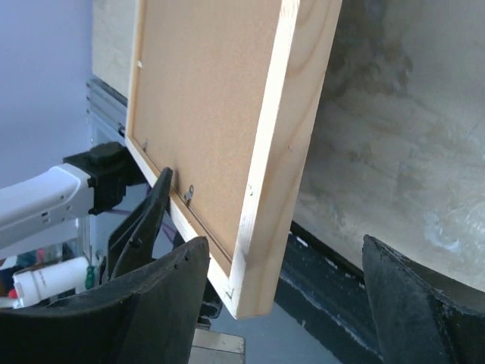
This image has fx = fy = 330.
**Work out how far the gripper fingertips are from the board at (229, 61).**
132 millimeters

